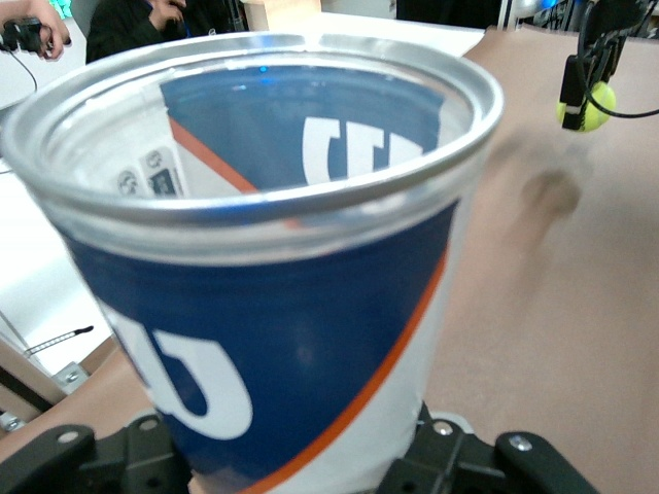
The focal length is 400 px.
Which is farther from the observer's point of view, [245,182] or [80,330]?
[80,330]

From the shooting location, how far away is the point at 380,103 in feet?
0.388

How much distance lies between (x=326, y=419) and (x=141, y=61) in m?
0.105

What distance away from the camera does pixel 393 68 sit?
0.112 meters

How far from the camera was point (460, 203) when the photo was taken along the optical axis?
6.9cm

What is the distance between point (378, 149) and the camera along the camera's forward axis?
125 mm

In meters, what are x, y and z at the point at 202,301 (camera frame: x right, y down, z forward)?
(-0.020, 0.008, 0.061)

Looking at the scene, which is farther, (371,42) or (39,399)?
(39,399)

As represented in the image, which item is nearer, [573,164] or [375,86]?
[375,86]

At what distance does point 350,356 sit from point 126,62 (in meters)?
0.098

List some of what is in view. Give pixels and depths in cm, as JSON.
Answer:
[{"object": "can", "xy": [277, 267], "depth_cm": 5.8}, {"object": "held ball", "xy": [591, 109], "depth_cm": 51.7}]

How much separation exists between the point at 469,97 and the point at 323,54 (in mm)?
53

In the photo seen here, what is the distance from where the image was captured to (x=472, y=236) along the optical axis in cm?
50.1

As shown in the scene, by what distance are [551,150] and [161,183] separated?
0.646 metres

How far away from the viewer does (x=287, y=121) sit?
0.132m

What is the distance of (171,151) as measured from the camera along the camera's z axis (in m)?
0.122

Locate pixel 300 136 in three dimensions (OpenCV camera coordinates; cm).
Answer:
(-1.1, -3.9, 13.4)

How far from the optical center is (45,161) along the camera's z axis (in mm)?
78
